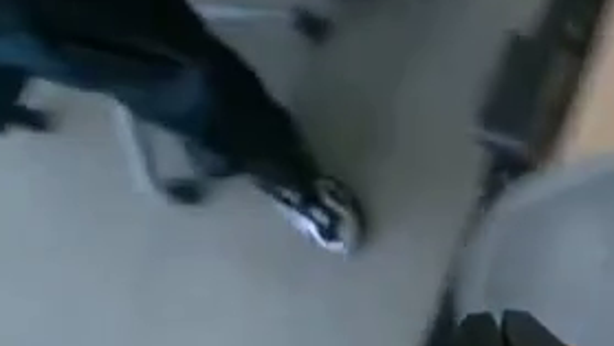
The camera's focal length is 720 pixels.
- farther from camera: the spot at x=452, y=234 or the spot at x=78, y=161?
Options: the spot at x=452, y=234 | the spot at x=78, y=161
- the spot at x=78, y=161
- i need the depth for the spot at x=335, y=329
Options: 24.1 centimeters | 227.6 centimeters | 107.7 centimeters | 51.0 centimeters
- 107.7 centimeters
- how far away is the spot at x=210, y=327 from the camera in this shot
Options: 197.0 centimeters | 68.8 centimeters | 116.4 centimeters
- 116.4 centimeters
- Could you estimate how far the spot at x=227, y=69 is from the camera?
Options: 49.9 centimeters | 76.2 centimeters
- 76.2 centimeters
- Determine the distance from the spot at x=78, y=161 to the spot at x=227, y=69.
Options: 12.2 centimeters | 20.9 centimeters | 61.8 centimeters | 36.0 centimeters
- 61.8 centimeters
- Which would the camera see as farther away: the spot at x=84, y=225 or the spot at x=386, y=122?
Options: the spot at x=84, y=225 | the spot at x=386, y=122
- the spot at x=84, y=225
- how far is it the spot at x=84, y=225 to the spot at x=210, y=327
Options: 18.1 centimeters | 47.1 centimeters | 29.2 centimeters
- 29.2 centimeters
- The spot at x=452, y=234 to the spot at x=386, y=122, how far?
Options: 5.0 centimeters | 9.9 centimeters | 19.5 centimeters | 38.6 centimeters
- 19.5 centimeters
